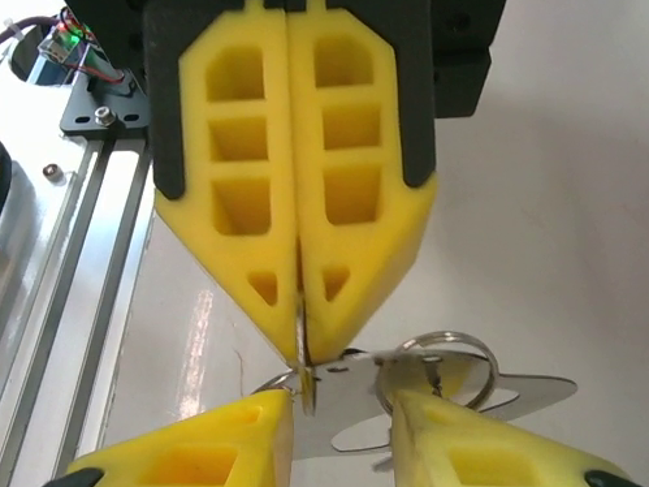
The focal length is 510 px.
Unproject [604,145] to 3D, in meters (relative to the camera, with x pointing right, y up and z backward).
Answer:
(0.173, 0.061, -0.308)

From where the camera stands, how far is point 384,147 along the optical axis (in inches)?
3.53

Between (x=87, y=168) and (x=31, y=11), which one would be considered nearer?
(x=87, y=168)

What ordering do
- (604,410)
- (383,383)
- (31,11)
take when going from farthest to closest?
(31,11) → (604,410) → (383,383)

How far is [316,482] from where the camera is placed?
0.764 ft

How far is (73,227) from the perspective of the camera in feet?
1.04

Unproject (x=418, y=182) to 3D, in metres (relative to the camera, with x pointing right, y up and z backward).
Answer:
(0.016, 0.011, -0.089)

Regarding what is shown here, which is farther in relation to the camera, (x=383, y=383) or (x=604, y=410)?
(x=604, y=410)

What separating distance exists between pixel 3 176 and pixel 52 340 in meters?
0.12

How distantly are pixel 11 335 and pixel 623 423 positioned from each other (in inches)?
12.45

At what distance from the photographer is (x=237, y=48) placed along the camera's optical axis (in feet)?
0.30

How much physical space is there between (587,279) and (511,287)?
40 millimetres

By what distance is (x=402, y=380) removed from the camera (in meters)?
0.10

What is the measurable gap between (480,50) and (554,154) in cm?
19.9

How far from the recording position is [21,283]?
300mm

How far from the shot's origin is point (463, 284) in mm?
273

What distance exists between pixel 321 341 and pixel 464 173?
0.803 ft

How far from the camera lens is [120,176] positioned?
1.099 feet

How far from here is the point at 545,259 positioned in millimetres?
275

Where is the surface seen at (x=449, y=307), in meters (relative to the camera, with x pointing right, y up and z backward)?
(0.066, -0.034, -0.267)

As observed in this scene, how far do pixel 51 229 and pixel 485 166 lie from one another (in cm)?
27.0

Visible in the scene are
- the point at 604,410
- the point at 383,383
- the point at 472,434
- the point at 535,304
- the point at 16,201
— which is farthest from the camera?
the point at 16,201

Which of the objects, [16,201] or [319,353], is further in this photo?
[16,201]
